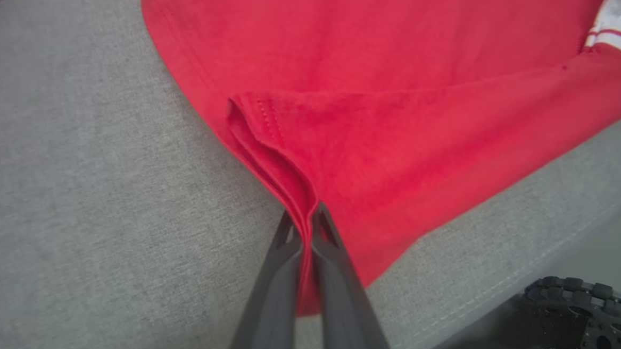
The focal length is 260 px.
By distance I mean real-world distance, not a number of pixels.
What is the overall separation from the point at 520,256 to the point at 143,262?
0.650 ft

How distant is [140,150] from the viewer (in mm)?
134

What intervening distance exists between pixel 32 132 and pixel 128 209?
0.068m

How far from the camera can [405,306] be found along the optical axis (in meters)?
0.126

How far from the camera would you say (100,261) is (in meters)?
0.117

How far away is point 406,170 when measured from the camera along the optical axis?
0.139 meters

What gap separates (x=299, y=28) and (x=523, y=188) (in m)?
0.168

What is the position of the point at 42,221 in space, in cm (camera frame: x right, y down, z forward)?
(-12.7, 2.2, 11.8)

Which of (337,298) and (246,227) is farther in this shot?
(246,227)

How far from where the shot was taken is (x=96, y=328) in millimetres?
110

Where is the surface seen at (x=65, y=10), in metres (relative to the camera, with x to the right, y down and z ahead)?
(-0.155, -0.104, 0.162)

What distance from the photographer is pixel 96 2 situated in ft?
0.545

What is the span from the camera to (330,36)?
0.167m

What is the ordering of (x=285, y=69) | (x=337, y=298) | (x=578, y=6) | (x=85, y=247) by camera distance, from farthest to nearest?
1. (x=578, y=6)
2. (x=285, y=69)
3. (x=85, y=247)
4. (x=337, y=298)

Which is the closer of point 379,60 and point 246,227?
point 246,227

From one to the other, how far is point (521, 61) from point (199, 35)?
0.699 feet

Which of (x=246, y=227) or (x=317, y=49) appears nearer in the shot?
(x=246, y=227)

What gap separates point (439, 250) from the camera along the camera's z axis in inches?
5.37

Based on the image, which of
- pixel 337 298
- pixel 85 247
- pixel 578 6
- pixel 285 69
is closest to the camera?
pixel 337 298

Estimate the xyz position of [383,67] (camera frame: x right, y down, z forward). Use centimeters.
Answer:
(4.6, -6.6, 16.5)

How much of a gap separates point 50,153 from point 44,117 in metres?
0.022

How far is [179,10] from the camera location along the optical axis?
6.33 inches

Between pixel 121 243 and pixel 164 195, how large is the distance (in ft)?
0.096
